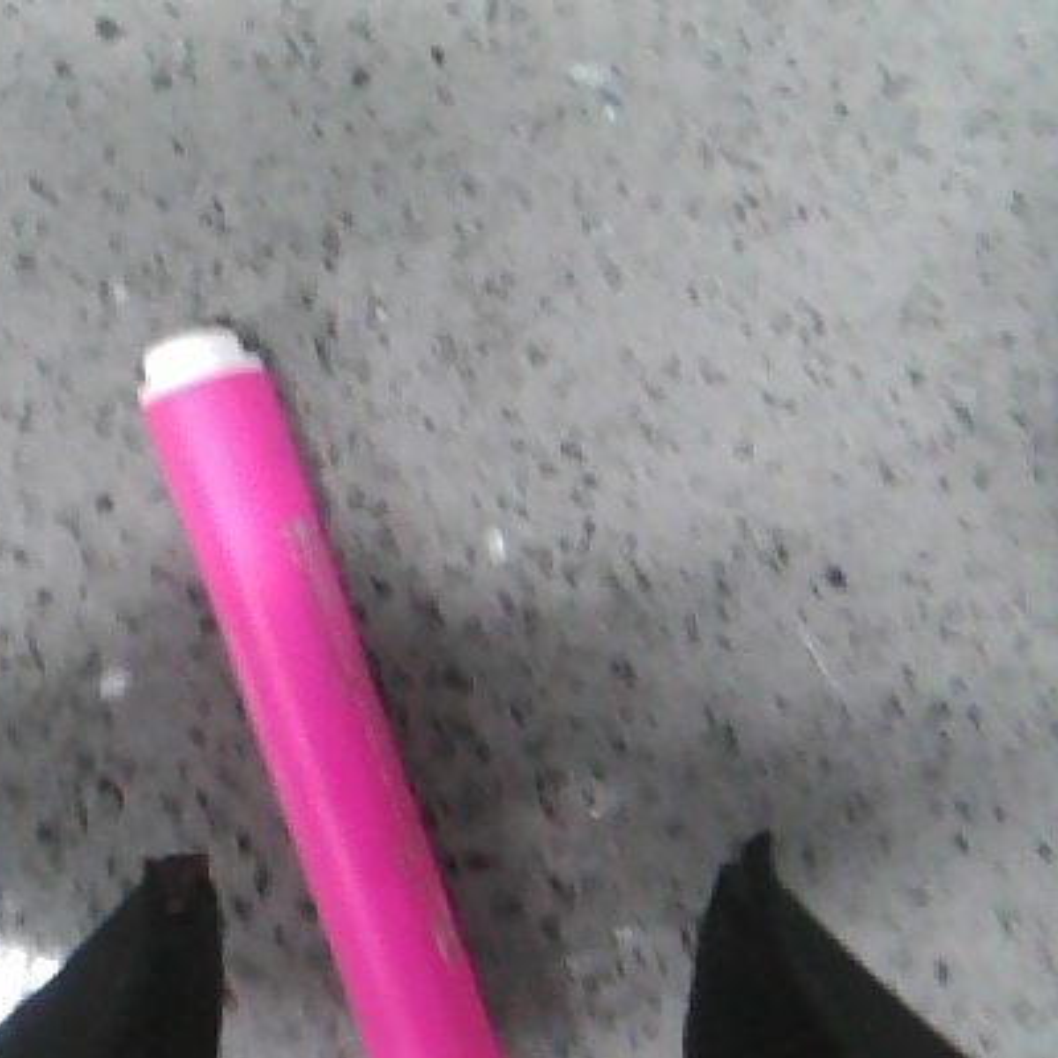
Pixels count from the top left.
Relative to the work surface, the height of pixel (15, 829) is 0 cm.
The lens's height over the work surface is 17 cm.
